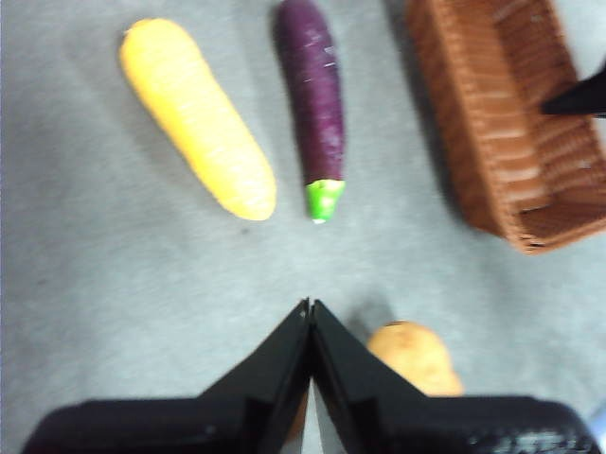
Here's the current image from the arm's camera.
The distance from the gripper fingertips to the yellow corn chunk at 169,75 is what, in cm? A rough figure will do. 18 cm
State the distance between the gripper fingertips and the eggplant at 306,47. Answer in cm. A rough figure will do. 23 cm
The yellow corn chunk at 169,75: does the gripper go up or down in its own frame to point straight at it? up
